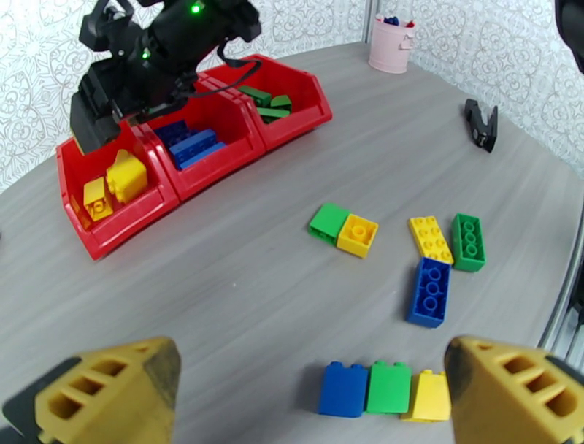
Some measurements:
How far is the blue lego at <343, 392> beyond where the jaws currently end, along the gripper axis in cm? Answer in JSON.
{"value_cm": 5}
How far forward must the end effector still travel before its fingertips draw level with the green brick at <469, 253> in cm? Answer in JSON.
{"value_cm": 18}
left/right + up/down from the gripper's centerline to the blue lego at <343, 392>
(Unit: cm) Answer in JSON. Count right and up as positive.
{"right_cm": 3, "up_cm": -12}
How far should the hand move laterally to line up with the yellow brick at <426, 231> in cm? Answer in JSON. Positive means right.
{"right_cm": 13}
